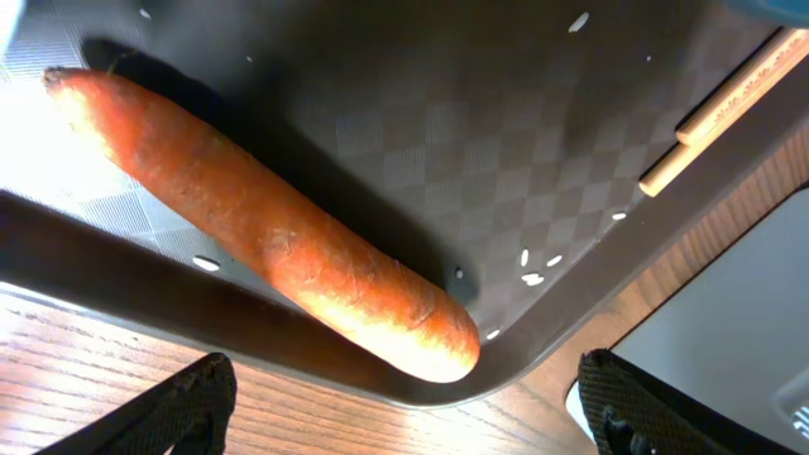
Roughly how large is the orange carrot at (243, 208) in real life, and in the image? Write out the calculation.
Actual span ≈ 13.2 cm
Endpoints: (49, 71), (472, 370)
Apparent span = √((472 − 49)² + (370 − 71)²) = 518 px
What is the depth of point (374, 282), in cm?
11.0
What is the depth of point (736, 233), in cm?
20.9
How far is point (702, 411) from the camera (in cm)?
6.5
